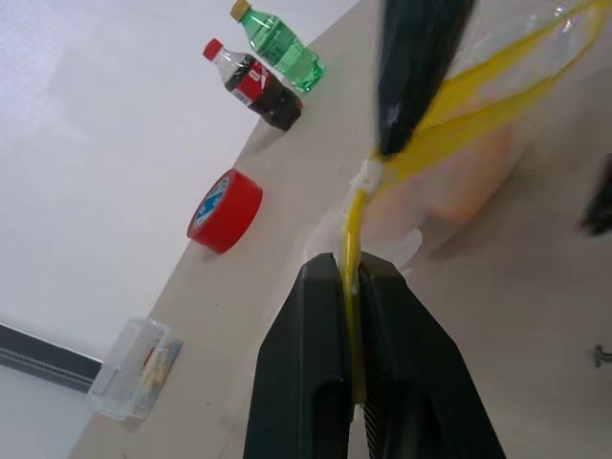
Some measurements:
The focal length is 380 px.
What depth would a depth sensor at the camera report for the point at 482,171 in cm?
18.6
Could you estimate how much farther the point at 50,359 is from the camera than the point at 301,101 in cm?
12.6
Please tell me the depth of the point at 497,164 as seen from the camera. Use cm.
18.8
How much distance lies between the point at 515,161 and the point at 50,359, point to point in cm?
83.0
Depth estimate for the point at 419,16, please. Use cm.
6.7
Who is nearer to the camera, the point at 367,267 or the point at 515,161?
point at 367,267
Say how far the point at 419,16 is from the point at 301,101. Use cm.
53.8
